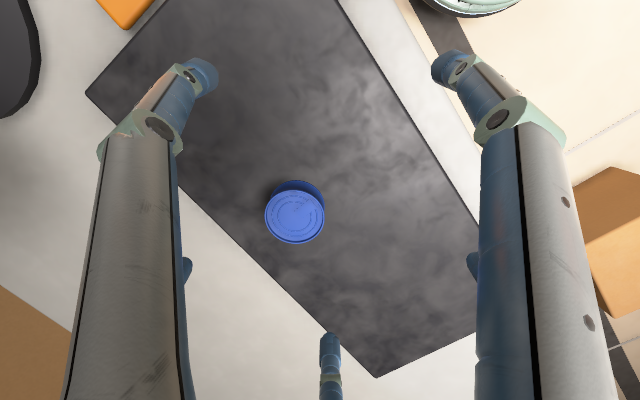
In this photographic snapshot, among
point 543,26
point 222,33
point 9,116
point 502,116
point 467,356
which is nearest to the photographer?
point 502,116

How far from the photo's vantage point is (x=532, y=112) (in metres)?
0.062

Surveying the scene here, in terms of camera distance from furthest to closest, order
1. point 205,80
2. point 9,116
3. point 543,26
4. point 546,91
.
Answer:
point 546,91 → point 543,26 → point 9,116 → point 205,80

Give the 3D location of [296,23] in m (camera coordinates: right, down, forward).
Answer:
(-0.024, -0.179, 0.288)

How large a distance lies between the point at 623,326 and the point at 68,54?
2315 mm

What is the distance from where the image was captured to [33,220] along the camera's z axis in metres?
0.402

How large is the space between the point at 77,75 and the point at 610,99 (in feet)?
5.003

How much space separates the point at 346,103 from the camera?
31.8 centimetres

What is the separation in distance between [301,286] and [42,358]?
0.888m

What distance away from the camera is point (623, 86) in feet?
3.325

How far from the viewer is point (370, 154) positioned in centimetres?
34.0

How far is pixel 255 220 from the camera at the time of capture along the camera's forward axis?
1.241 feet

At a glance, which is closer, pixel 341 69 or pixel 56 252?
pixel 341 69

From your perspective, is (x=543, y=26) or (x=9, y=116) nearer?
(x=9, y=116)

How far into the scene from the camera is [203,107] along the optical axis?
12.68 inches

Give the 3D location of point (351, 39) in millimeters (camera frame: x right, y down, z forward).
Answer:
(32, -166, 293)

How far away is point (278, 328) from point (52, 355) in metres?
0.803

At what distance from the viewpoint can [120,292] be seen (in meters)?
0.042

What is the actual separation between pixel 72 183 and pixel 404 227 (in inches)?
17.57

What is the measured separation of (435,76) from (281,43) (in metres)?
0.217

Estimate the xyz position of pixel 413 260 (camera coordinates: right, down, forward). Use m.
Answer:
(0.131, 0.085, 0.399)

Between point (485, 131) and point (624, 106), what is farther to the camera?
point (624, 106)

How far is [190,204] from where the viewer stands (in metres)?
0.387
